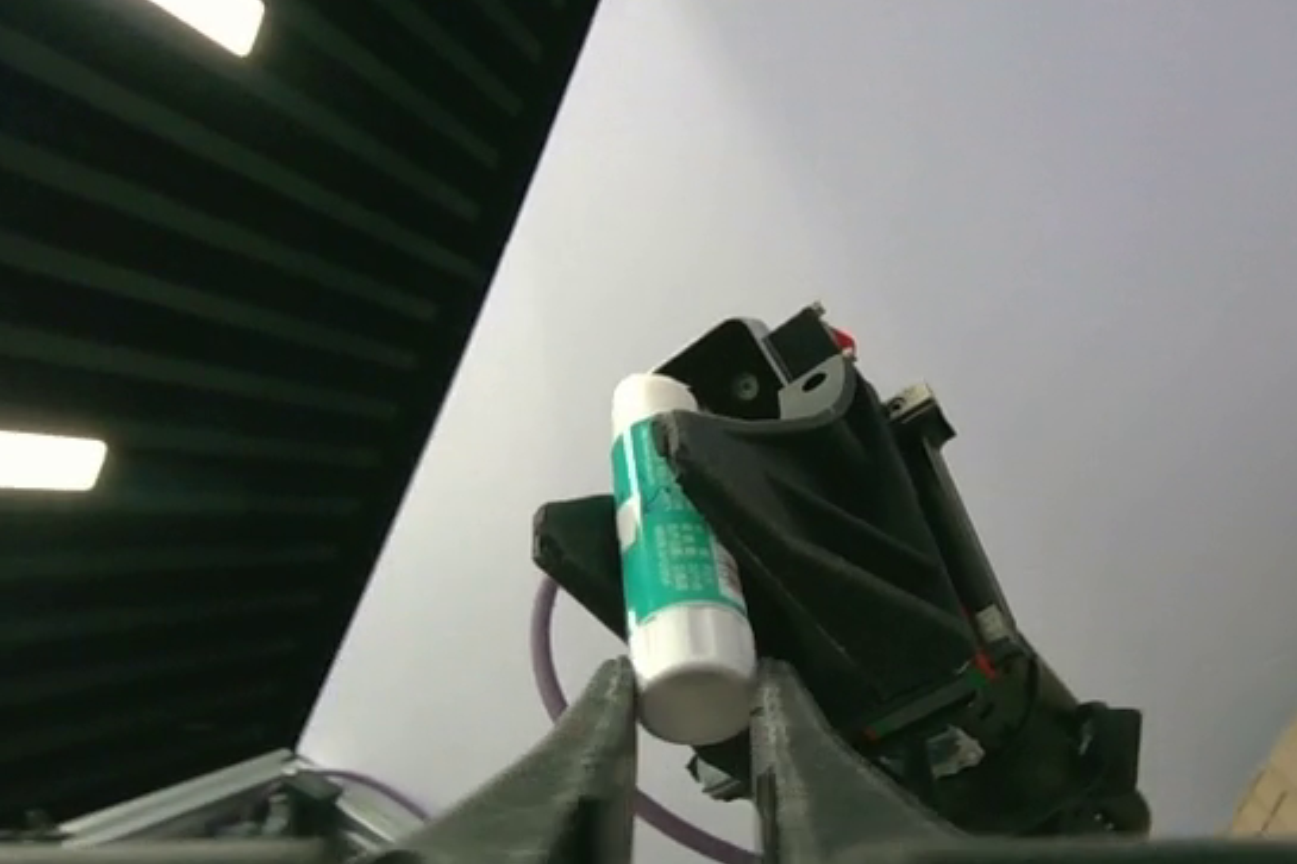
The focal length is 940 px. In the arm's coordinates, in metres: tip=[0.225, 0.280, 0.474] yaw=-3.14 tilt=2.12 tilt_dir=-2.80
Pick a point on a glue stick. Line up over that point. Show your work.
Glue stick: pixel (686, 615)
Spot straight below the gripper: (708, 683)
Gap right in the image ≈ 0.005 m (measured parallel to the ground, though from here the point appears left of the landing spot)
Gap up in the image ≈ -0.013 m (measured parallel to the ground, though from here the point appears above the landing spot)
Image right, in the arm's axes = (cos(yaw), sin(yaw)) = (cos(-3.14), sin(-3.14)) = (-1.000, -0.002)
Image up, in the arm's axes = (-sin(yaw), cos(yaw)) = (0.002, -1.000)
Move = gap right * image right + gap up * image up = 0.005 * (-1.000, -0.002) + (-0.013) * (0.002, -1.000) = (-0.005, 0.013) m
Target = tip + move = (0.225, 0.280) + (-0.005, 0.013) = (0.220, 0.293) m
Length of the move = sqrt((-0.005)^2 + 0.013^2) = 0.014 m
Lined up before moving (within 0.02 m)? 0.014 < 0.02, so yes
